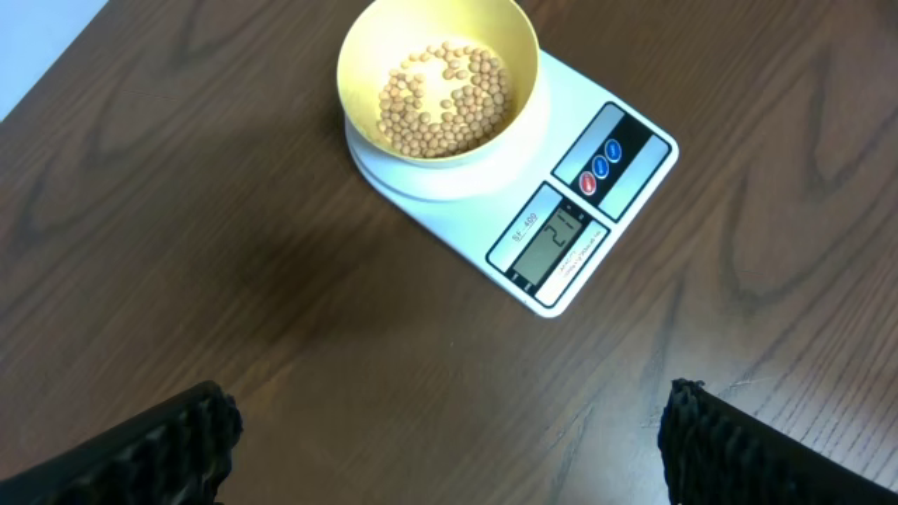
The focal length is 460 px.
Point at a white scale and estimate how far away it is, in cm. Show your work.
Pixel: (535, 223)
Opposite edges: (439, 236), (568, 68)
Span in pixels = √((568 − 439)² + (236 − 68)²) = 212 px
True span ≈ 14.9 cm
Distance = focal length × true span ÷ span in pixels = 460 × 14.9 ÷ 212 = 32.3 cm
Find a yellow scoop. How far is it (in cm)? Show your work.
Pixel: (400, 25)
Opposite edges: (338, 82), (535, 82)
Span in pixels = 535 − 338 = 197 px
True span ≈ 11.7 cm
Distance = focal length × true span ÷ span in pixels = 460 × 11.7 ÷ 197 = 27.3 cm
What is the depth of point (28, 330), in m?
0.349
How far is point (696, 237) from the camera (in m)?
0.307
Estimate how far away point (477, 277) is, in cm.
31.8
